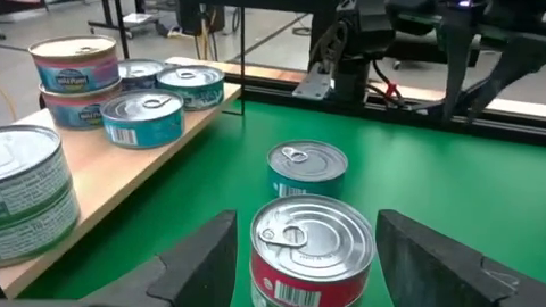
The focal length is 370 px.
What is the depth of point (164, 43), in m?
3.953
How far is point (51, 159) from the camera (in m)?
0.243
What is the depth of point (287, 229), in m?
0.259
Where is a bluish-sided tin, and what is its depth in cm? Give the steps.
Pixel: (308, 164)
Edge pixels: (269, 167), (346, 169)
Size in pixels = √((346 − 269)² + (169 − 167)²) = 77 px
Real size ≈ 7.9 cm
Depth = focal length × real size ÷ size in pixels = 370 × 7.9 ÷ 77 = 38.0 cm
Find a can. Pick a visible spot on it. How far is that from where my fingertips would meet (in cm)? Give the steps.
Where the fingertips would meet: at (309, 224), depth ≈ 11.0 cm
Can: at (143, 113), depth ≈ 37.9 cm
Ahead = object depth − fingertip depth = 37.9 − 11.0 = 26.9 cm
Right of the fingertips ≈ -14.5 cm
Down from the fingertips ≈ -6.8 cm
Straight-line distance = √(ahead² + right² + down²) = √(26.9² + (-14.5)² + (-6.8)²) = 31.3 cm
